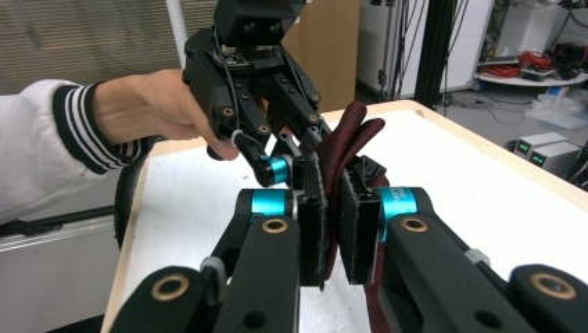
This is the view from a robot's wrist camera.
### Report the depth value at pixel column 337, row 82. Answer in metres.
2.03

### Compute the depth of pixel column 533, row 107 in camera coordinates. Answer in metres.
2.17

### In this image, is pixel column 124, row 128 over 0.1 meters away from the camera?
yes

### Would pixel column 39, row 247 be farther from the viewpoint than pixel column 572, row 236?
yes

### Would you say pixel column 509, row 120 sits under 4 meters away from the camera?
yes

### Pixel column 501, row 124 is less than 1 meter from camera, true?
no

